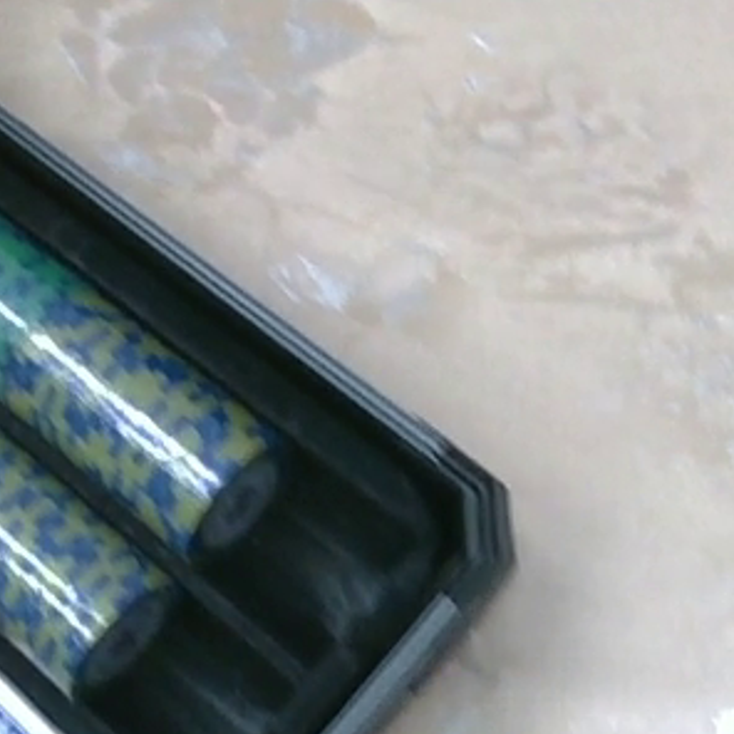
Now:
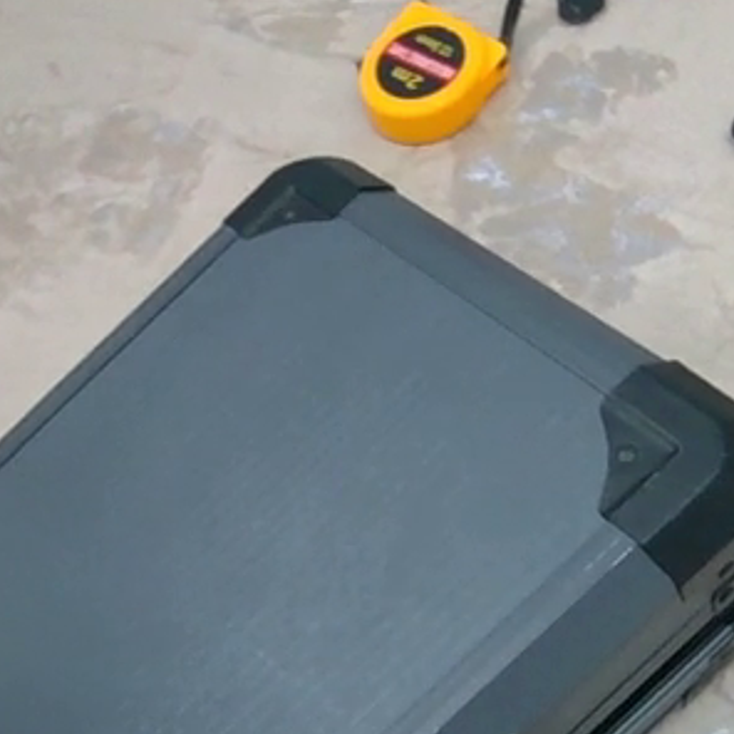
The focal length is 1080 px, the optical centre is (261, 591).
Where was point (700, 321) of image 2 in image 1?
[408, 144]
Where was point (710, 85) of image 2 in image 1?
out of view
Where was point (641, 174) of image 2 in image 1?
out of view
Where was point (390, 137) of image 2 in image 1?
out of view
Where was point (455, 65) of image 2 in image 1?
out of view
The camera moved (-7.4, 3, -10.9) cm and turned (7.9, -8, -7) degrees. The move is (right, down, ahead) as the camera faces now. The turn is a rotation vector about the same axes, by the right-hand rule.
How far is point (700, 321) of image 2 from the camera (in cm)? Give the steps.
Match in image 1: (408, 144)
Lens distortion: small
Without the rotation = (408, 144) rotated by (-7.9, 8, 7) degrees = (600, 328)
Shift in x = 600 - 700 = -100 px
Pixels from centre = 600 - 261 = 339 px
Depth = (focal length * move right - pixels from centre * move ahead) / shift = (1080 * (-7.4) - 339 * (-10.9)) / (-100) = (-7992 - (-3695.1)) / (-100) = -4296.9 / (-100) = 43.0 cm
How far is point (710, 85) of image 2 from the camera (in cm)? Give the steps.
Match in image 1: out of view, so can't triangulate
Depth: about 45.0 cm
